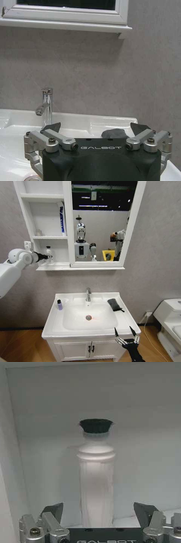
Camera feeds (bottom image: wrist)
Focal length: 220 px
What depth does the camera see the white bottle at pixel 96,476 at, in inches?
8.2 inches

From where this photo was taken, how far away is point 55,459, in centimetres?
26.7 centimetres

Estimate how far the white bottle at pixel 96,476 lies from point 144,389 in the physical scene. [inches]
5.1 inches

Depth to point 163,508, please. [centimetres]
31.2 centimetres

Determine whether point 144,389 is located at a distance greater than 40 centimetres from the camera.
No

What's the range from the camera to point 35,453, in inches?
10.2 inches

